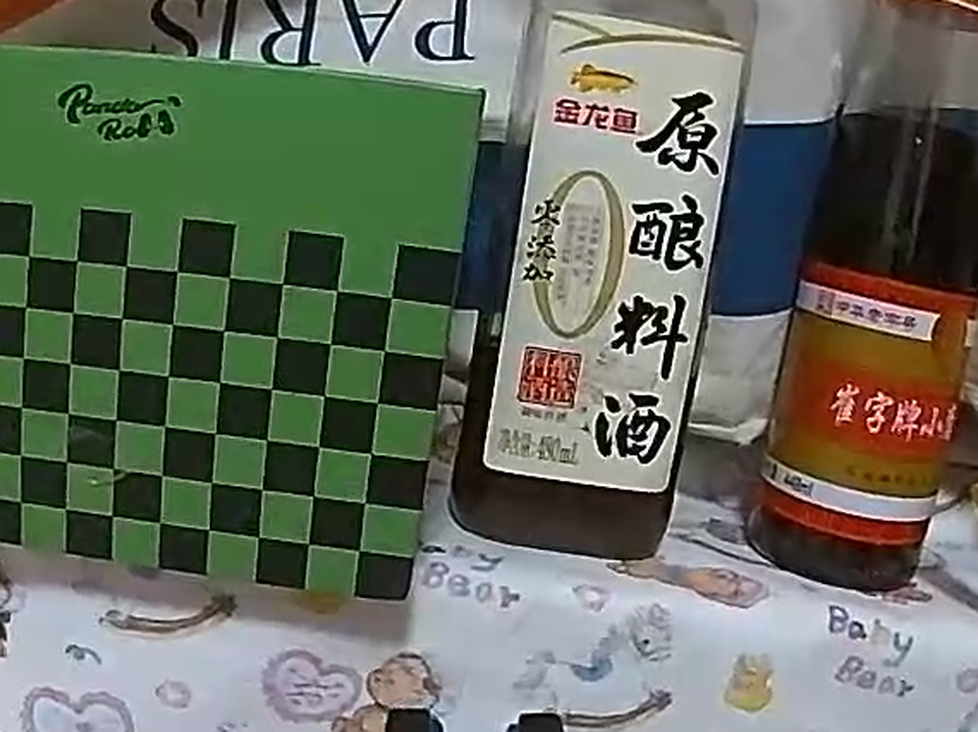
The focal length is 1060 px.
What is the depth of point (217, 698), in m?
0.302
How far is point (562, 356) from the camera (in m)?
0.309
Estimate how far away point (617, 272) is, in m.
0.301
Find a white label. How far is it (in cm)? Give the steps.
Location: (631, 131)
Opposite edges: (575, 482), (649, 24)
Size in the image = √((649 − 575)² + (482 − 24)²) = 464 px
Real size ≈ 13.8 cm
Distance from the camera = focal length × real size ÷ size in the image = 1060 × 13.8 ÷ 464 = 31.5 cm
